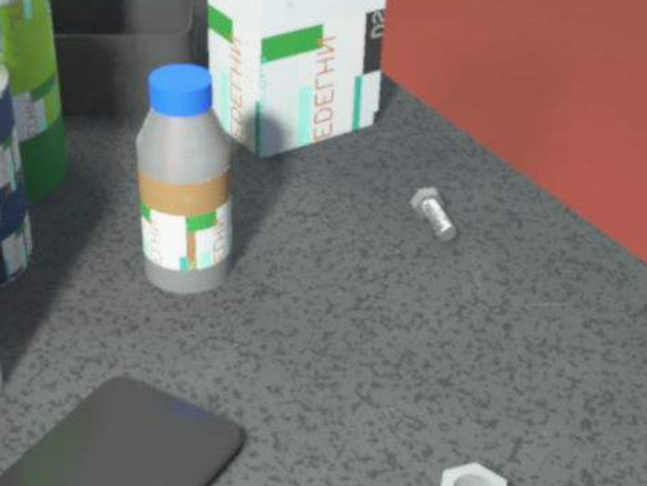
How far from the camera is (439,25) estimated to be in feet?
9.202

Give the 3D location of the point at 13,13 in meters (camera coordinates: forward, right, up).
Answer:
(0.571, -0.162, 0.120)

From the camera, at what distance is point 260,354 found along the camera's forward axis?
0.529 meters

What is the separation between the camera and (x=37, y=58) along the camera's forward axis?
59.8cm

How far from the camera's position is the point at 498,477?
45.0cm

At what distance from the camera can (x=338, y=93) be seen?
2.268 ft

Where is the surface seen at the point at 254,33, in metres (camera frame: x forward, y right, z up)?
(0.639, -0.040, 0.121)

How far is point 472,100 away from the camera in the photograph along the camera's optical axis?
2468 mm

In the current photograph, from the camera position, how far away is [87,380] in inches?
20.03

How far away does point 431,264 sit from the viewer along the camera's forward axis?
0.595 meters

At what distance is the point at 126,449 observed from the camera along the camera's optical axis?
0.462 meters
